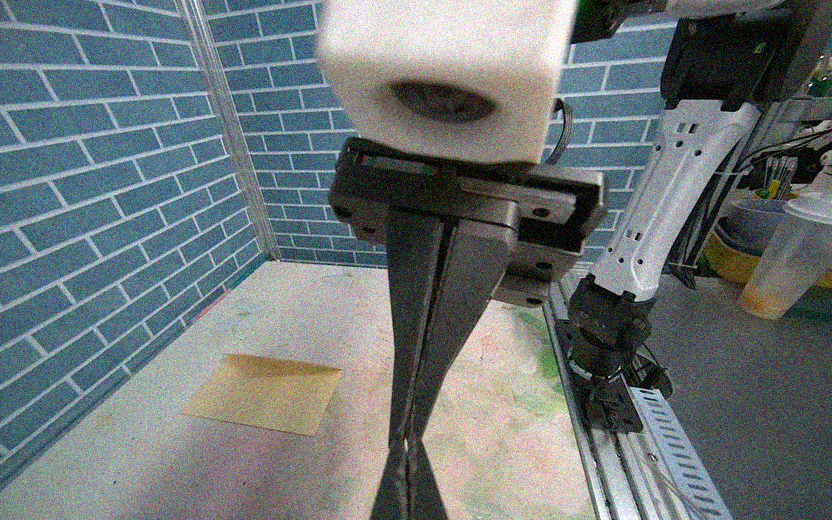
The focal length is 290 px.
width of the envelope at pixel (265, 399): 0.117 metres.
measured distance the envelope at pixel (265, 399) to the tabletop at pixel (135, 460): 0.171 metres.
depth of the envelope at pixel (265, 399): 0.456 metres.
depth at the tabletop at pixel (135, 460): 0.393 metres.
